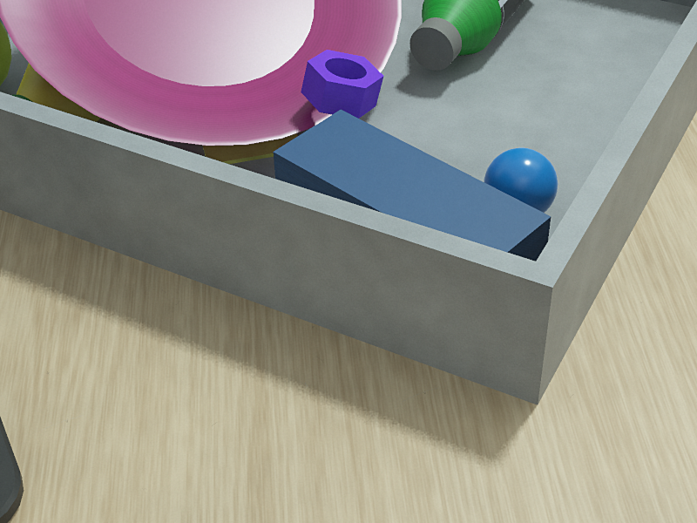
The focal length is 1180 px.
Q: depth of the nut at 341,83
(Unit: m) Number only.
A: 0.653
Q: depth of the ball at 524,177
(Unit: m) Number only.
A: 0.619
Q: depth of the surface at 568,13
(Unit: m) Number only.
A: 0.813
Q: depth of the surface at 361,385
(Unit: m) Number only.
A: 0.562
Q: depth of the surface at 115,137
(Unit: m) Number only.
A: 0.590
Q: depth of the surface at 348,205
(Unit: m) Number only.
A: 0.545
Q: Which is closer to the camera if you compare the surface at 16,145 and the surface at 397,518?
A: surface at 397,518
Q: Checking: how far is the surface at 493,223 from my camera right now (m)? Number only.
A: 0.576
